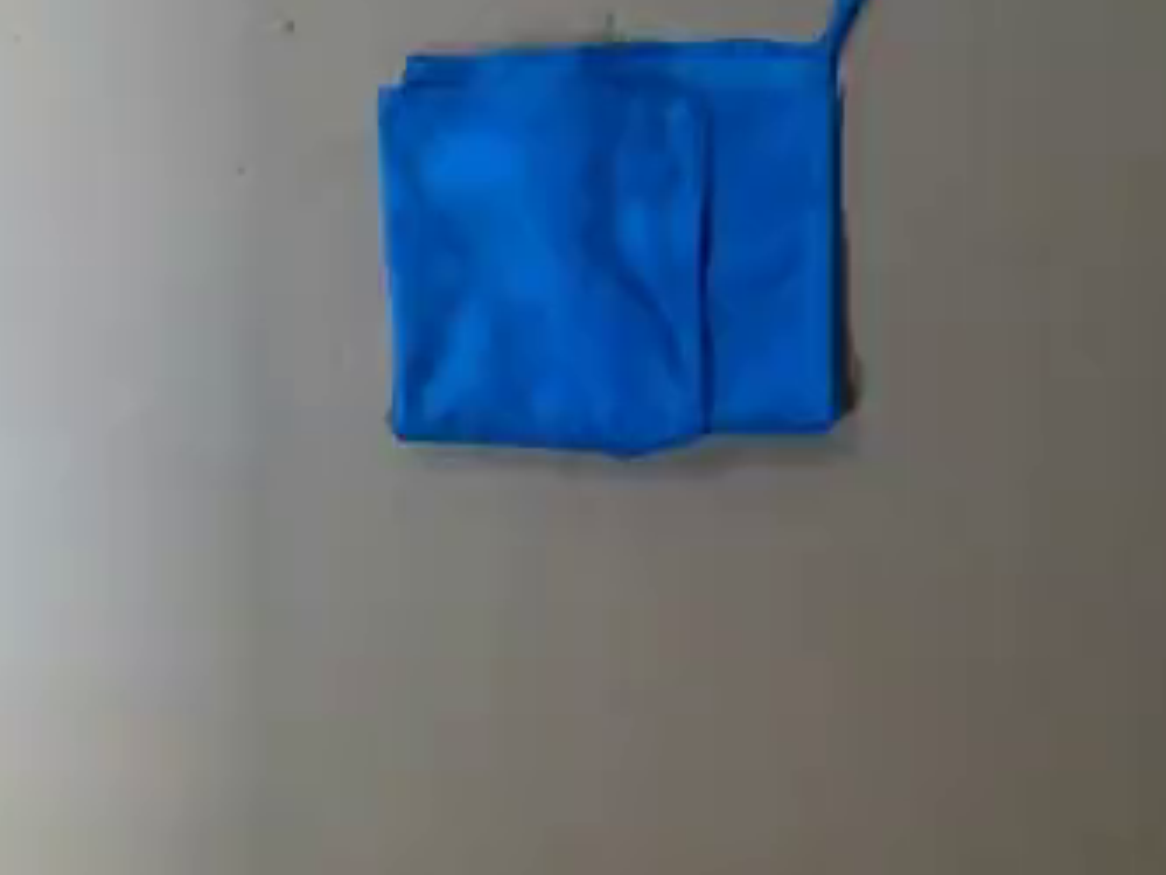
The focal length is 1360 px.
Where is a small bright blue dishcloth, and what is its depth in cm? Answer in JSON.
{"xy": [611, 215], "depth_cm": 50.2}
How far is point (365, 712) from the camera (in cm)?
55.6
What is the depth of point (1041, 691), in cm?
54.1
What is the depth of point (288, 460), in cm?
53.7
